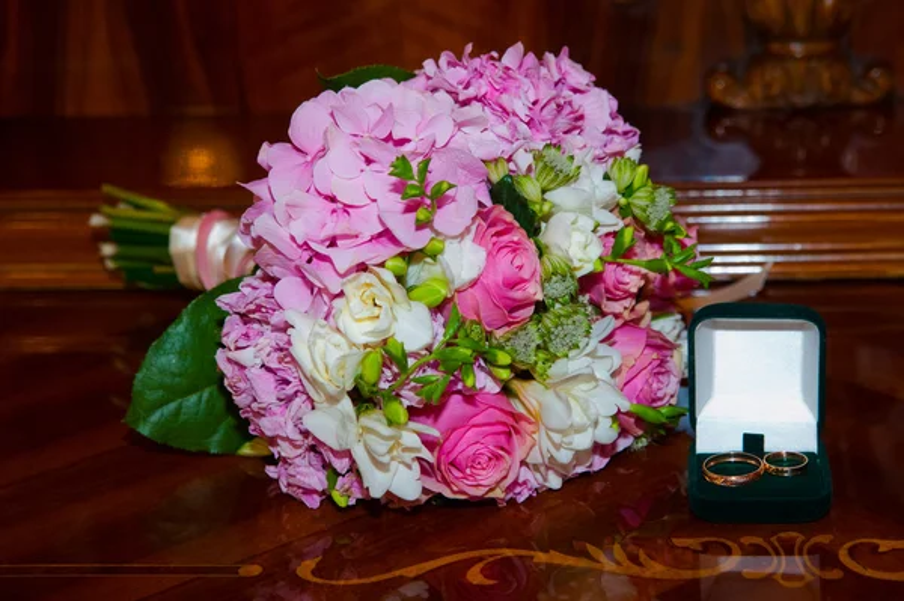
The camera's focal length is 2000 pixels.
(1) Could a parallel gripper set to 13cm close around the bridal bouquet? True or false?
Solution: False
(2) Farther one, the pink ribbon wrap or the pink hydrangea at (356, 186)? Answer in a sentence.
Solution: Checking the pink ribbon wrap against the pink hydrangea at (356, 186), the farther from the camera turns out to be the pink ribbon wrap.
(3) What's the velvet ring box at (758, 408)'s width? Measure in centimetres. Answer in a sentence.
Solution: The breadth of the velvet ring box at (758, 408) is about 5.0cm.
